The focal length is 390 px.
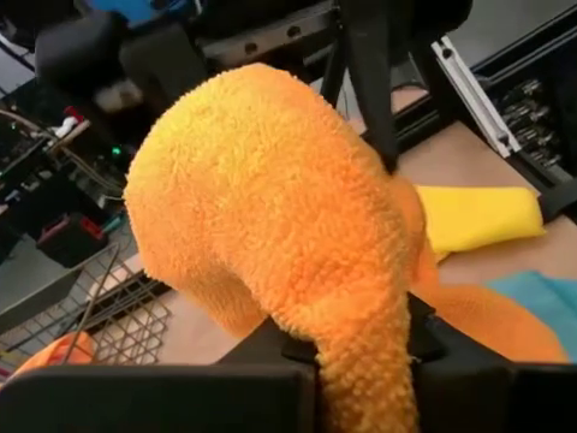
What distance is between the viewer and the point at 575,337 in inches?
8.67

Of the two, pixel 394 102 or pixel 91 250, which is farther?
pixel 91 250

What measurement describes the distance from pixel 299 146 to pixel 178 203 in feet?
0.101

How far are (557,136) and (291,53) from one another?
481 millimetres

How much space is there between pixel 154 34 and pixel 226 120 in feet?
0.322

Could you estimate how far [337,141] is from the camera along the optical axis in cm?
7.7

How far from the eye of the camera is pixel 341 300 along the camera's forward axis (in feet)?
0.208

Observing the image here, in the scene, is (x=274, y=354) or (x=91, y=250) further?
(x=91, y=250)

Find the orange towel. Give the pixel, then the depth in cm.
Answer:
(367, 343), 5.9 cm

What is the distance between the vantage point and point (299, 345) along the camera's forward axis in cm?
6.4

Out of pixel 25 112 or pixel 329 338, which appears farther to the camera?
pixel 25 112

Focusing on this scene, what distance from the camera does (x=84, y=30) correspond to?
6.33 inches

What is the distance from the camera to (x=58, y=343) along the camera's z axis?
0.586 meters

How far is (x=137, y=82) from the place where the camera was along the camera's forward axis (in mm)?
156

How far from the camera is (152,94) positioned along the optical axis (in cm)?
15.9

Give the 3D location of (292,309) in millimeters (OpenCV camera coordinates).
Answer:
(1, 16, 66)

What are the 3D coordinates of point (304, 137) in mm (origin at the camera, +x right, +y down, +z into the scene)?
(3, -15, 76)

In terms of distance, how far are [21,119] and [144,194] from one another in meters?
4.706
